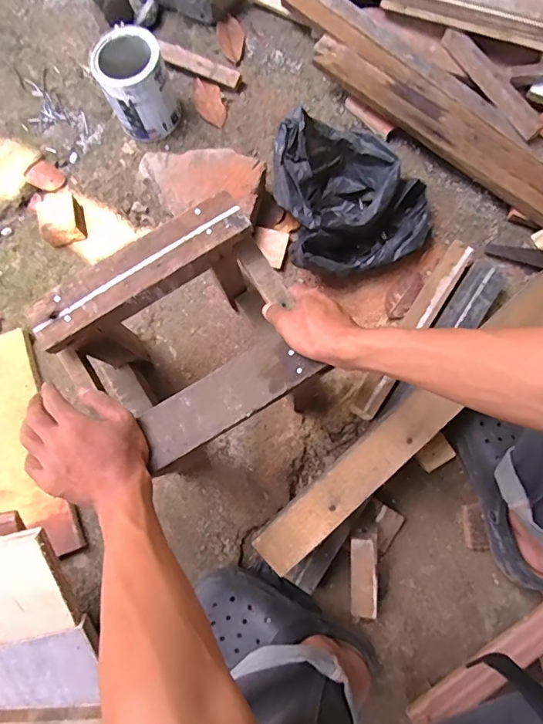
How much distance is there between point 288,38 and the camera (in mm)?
846

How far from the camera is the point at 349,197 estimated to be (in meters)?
0.772

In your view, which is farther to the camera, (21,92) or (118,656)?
(21,92)

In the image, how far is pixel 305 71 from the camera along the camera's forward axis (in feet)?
2.729

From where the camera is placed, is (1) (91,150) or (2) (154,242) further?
(1) (91,150)

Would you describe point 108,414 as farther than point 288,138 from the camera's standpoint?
No

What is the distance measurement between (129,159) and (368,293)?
48.2cm

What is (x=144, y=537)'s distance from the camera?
36.1 centimetres

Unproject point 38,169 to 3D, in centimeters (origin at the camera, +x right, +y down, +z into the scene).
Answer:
(-41.4, -34.2, 82.3)

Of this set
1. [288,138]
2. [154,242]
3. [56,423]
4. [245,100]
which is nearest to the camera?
[56,423]

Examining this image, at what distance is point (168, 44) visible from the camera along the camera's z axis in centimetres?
84.1

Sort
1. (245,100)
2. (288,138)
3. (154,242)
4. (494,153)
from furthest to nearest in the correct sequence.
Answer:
(245,100), (494,153), (288,138), (154,242)

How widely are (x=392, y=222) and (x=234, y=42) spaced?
0.451m

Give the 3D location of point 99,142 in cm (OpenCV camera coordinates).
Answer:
(-30.8, -39.4, 83.1)

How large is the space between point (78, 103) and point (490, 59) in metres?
0.723

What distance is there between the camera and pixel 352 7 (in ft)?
2.595

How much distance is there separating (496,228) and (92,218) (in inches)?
27.00

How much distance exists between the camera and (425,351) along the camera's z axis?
38.9 centimetres

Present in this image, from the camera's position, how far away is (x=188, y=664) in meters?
0.263

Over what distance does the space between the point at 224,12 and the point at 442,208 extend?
53.1 centimetres

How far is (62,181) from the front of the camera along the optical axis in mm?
822

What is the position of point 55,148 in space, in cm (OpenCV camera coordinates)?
(-38.9, -38.3, 83.1)

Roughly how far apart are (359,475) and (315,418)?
0.529 ft
